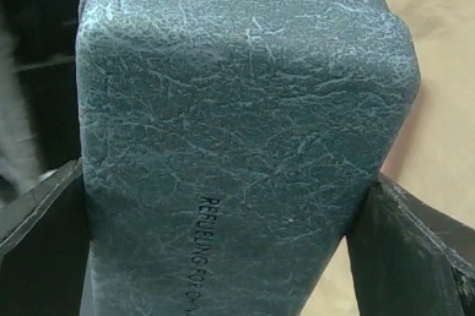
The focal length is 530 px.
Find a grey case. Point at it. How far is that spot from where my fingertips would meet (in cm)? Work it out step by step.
Where the fingertips would meet: pixel (219, 199), depth ≈ 14.8 cm
Grey case: pixel (247, 66), depth ≈ 9.7 cm
Ahead = object depth - fingertip depth = 9.7 - 14.8 = -5.1 cm
Right of the fingertips ≈ 0.6 cm
Down from the fingertips ≈ -3.3 cm
Distance = sqrt(ahead^2 + right^2 + down^2) = sqrt((-5.1)^2 + 0.6^2 + (-3.3)^2) = 6.1 cm
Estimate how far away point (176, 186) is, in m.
0.118
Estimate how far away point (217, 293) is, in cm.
14.4
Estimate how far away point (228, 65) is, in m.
0.097
